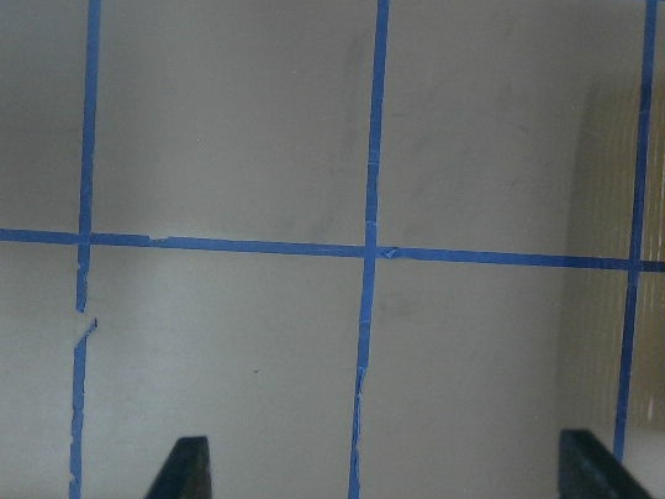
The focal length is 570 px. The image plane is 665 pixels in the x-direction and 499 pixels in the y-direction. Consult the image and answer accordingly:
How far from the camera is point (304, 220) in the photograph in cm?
49.0

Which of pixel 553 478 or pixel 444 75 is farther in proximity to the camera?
pixel 553 478

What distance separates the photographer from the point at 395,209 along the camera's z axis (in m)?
0.492

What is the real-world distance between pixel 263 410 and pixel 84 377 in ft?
0.510

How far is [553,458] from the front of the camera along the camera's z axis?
51.5cm

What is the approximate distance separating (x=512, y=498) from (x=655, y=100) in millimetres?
373

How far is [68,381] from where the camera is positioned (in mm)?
494

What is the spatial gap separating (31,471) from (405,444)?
0.325 m

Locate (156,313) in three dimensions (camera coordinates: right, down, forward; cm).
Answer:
(-15.1, 5.4, 49.2)

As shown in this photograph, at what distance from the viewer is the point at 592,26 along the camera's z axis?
0.485 meters

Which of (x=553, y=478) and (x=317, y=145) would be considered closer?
(x=317, y=145)

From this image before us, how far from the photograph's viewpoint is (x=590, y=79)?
48.9 cm

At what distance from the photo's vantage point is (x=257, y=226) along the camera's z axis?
48.9 centimetres

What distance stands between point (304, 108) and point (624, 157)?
28.2cm

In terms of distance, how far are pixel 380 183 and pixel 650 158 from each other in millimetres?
238

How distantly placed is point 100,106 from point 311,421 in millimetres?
322

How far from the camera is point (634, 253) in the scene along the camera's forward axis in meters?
0.503

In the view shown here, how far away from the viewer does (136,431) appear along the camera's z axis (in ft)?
1.639

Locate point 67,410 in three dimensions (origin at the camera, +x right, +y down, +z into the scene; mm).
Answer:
(-228, 138, 496)

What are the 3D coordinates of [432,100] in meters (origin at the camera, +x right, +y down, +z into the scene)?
(0.085, -0.127, 0.485)
